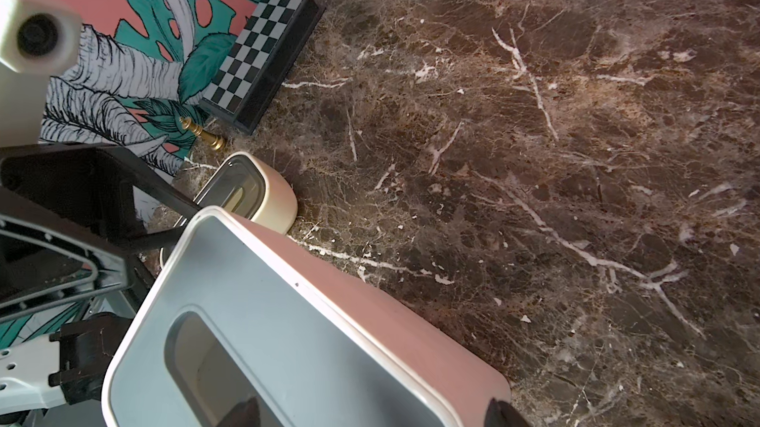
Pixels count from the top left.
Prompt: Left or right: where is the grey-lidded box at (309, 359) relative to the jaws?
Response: Left

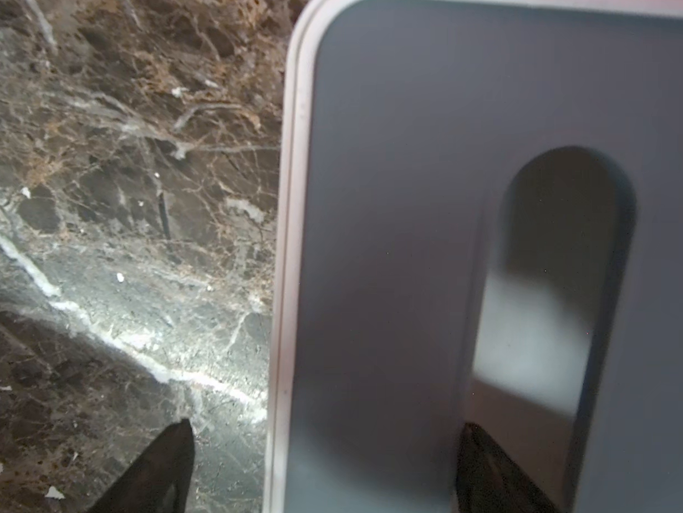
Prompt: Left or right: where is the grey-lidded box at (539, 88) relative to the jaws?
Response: Right

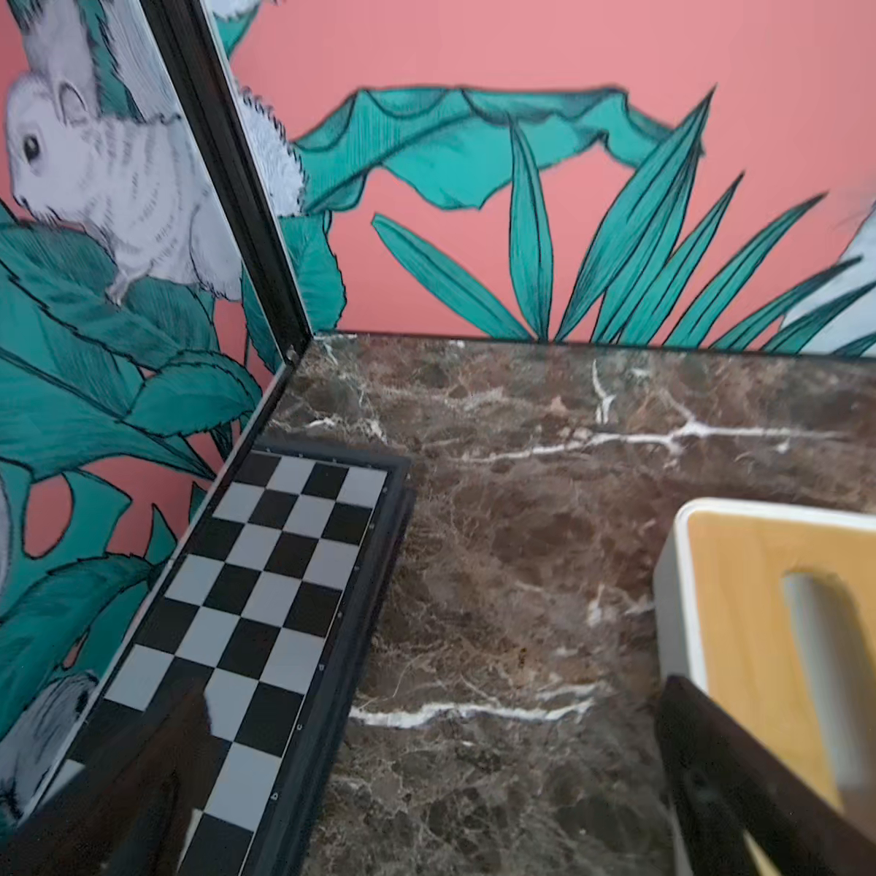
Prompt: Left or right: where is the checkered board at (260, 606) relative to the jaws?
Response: Left

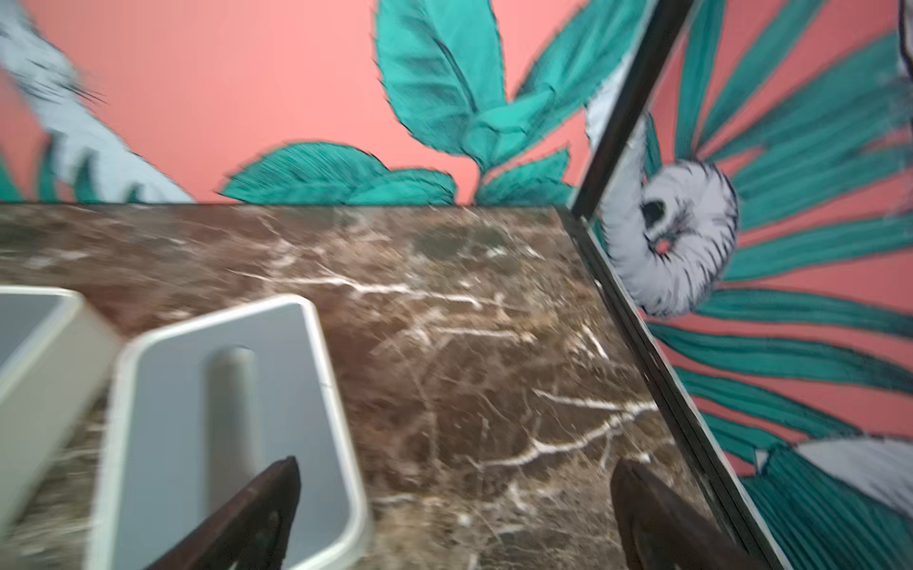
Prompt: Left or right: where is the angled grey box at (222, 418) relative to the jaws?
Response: Left

